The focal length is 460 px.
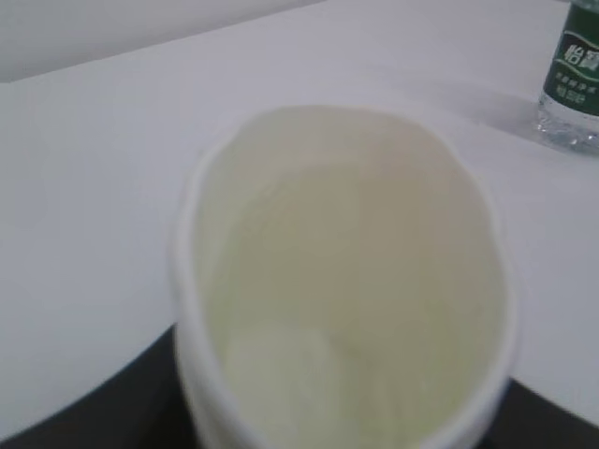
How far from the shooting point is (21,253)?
193 mm

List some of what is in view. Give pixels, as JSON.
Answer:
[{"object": "paper cup", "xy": [346, 281]}]

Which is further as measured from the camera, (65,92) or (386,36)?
(386,36)

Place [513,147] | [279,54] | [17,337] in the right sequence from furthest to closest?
[279,54], [513,147], [17,337]

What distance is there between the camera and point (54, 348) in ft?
0.515

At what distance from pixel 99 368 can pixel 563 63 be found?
0.919 feet

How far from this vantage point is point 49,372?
5.89 inches

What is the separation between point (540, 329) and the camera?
6.62 inches

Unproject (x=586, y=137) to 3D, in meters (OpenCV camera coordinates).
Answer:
(0.169, -0.043, 0.273)

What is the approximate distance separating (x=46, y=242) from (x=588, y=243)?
237 mm

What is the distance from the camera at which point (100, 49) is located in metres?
0.390

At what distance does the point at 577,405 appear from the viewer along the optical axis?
0.477ft

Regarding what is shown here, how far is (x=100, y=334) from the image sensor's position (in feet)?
0.531

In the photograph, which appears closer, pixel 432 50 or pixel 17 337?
pixel 17 337

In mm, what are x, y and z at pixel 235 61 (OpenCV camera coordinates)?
(-52, -120, 375)

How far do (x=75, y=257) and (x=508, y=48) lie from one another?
1.303 feet

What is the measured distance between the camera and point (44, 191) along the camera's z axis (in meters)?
0.228

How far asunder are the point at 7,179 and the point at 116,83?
0.407 feet
